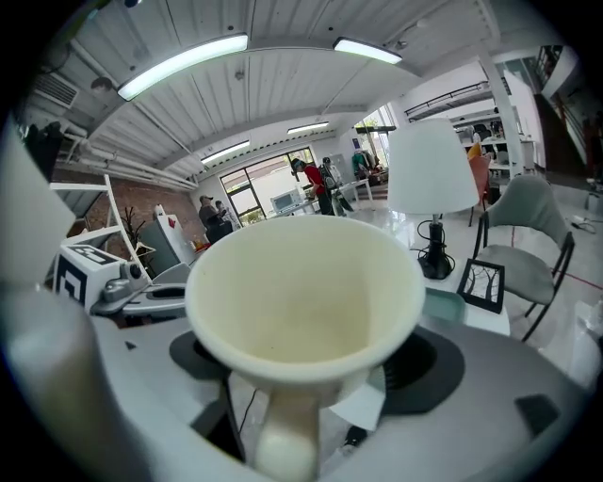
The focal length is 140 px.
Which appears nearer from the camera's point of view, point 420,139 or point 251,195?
point 420,139

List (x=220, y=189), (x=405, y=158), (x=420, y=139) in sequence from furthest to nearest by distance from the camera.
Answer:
(x=220, y=189) → (x=405, y=158) → (x=420, y=139)

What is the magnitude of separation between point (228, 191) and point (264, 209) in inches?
52.21

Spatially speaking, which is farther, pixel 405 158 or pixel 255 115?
pixel 255 115

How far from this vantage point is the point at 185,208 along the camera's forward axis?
3236mm

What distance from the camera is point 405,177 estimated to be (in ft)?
0.791

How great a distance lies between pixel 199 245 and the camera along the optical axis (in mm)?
3078

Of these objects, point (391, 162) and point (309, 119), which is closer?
point (391, 162)

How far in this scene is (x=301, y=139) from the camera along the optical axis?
14.040 ft

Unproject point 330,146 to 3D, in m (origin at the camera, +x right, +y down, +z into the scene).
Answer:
(0.883, -3.332, 4.530)

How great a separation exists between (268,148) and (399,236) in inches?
177.29

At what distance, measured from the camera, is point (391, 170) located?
0.279 m

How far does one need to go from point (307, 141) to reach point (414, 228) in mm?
4370

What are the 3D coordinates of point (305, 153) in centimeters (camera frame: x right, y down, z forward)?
(0.7, -296.0, 449.3)

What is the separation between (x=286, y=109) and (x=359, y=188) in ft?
10.625

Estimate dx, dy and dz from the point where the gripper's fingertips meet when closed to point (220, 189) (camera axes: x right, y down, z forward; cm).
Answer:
(-274.9, -165.5, 394.3)

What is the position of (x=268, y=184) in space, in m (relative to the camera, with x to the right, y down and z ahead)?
(-1.210, -1.834, 4.460)

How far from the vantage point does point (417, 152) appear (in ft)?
0.660

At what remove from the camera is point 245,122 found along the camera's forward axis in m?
2.382

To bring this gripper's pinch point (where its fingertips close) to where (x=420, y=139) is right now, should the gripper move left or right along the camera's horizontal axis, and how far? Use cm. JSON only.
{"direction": "right", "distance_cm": 22.0}

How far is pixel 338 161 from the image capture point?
465.9 cm

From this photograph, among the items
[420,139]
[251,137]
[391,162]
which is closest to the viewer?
[420,139]

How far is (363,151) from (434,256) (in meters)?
5.893

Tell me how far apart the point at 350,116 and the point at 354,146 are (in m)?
1.333

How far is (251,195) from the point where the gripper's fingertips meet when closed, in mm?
4914

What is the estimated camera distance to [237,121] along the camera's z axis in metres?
2.253
